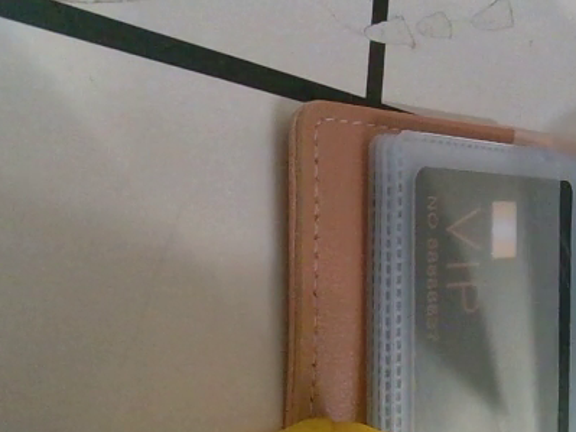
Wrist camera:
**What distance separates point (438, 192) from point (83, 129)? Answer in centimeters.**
6.1

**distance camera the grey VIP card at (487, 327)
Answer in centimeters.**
11.3

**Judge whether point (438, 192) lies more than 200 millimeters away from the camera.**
No.

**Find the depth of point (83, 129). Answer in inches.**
3.0

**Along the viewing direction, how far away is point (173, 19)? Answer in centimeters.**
8.3

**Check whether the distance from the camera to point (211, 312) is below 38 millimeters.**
No.

